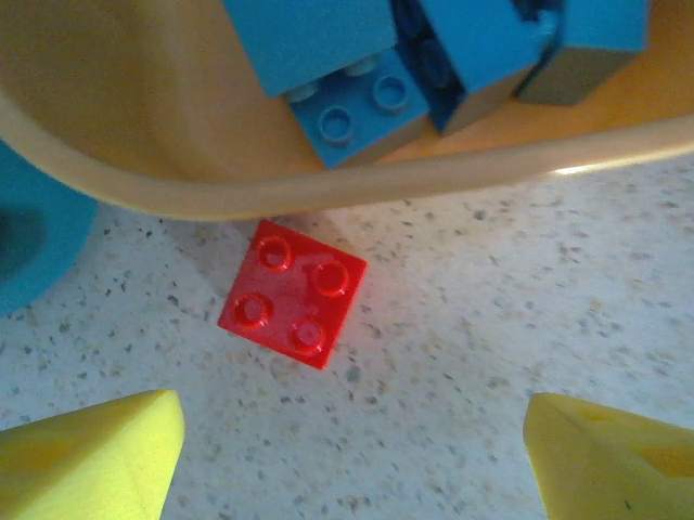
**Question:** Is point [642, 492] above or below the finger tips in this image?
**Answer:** below

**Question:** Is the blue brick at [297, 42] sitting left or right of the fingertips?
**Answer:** left

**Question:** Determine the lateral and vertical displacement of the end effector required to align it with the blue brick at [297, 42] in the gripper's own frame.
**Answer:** 12 mm to the left, then 73 mm up

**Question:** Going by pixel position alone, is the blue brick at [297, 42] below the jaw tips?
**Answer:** no

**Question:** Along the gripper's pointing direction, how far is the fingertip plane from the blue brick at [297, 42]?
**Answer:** roughly 33 mm

